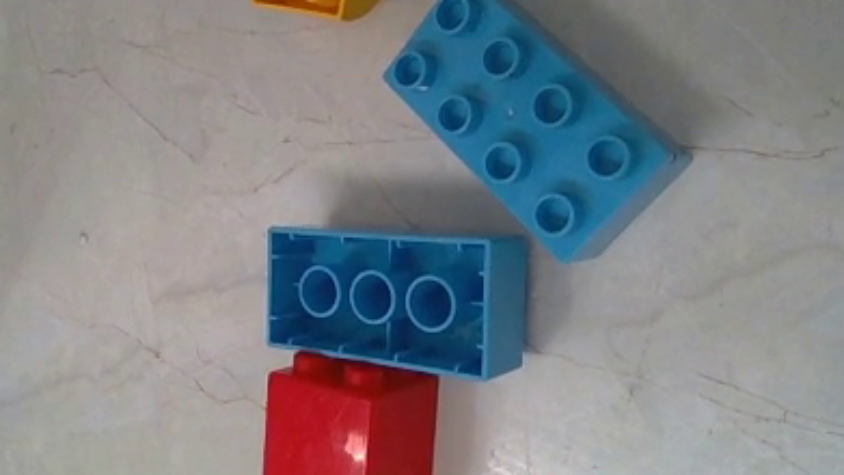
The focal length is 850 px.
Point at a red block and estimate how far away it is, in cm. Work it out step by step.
Location: (350, 426)
Edges: (264, 448), (432, 460)
Apparent span = √((432 - 264)² + (460 - 448)²) = 168 px
Physical span ≈ 4.3 cm
Distance = focal length · physical span / apparent span = 850 · 4.3 / 168 = 21.8 cm
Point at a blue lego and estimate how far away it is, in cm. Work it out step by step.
Location: (542, 130)
Edges: (417, 28), (633, 214)
Apparent span = √((633 - 417)² + (214 - 28)²) = 285 px
Physical span ≈ 6.5 cm
Distance = focal length · physical span / apparent span = 850 · 6.5 / 285 = 19.4 cm
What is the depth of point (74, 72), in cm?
31.1
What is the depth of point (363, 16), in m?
0.232
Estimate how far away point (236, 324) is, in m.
0.263
